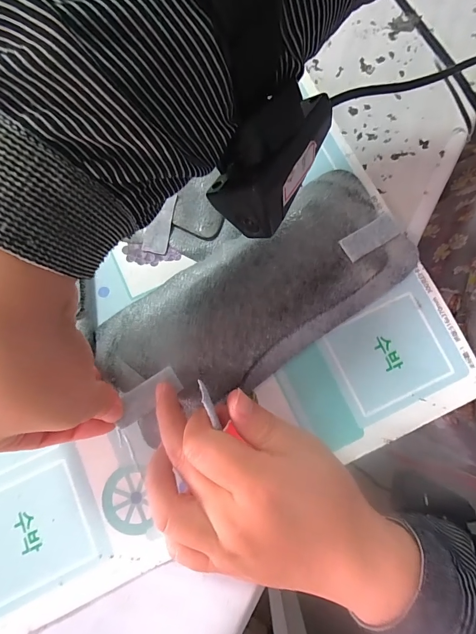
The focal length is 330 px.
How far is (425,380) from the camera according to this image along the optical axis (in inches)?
9.05

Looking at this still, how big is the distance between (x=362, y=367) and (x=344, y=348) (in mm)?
18

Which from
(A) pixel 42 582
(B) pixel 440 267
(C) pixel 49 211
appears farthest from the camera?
(B) pixel 440 267

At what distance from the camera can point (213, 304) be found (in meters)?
0.227

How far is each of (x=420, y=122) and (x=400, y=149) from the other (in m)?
0.032

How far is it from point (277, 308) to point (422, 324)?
0.339 feet

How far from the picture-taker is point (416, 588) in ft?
0.579

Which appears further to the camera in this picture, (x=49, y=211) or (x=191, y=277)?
(x=191, y=277)

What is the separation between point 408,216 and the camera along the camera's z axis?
25.0cm

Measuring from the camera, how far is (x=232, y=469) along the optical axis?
162mm

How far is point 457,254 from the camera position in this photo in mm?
307

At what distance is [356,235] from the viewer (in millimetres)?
241

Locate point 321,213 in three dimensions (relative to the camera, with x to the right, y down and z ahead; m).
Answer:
(0.060, -0.075, 0.241)

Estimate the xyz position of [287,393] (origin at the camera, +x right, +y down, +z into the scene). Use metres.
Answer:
(0.034, 0.053, 0.230)

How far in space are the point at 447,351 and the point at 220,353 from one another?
0.157 metres

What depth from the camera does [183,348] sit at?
0.224 meters

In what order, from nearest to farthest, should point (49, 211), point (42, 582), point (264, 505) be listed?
point (49, 211)
point (264, 505)
point (42, 582)

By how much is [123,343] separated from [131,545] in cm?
12.6

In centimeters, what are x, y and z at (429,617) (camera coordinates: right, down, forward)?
(10.2, 15.9, 17.7)

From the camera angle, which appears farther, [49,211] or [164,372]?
[164,372]

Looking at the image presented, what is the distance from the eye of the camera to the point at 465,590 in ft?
0.618

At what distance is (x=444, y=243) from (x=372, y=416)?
203 millimetres

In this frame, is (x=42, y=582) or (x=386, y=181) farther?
(x=386, y=181)
